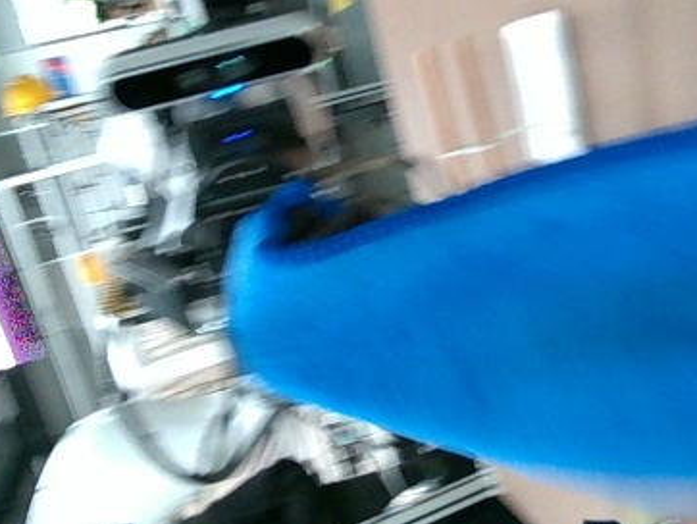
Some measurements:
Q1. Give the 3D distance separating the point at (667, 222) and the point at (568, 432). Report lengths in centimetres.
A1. 8.0 cm.

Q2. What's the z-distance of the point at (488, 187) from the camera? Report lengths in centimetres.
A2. 26.5 cm.

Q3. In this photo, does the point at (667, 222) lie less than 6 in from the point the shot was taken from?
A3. No.

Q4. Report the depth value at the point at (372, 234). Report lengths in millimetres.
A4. 278 mm.

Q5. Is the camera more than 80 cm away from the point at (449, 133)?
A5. Yes.

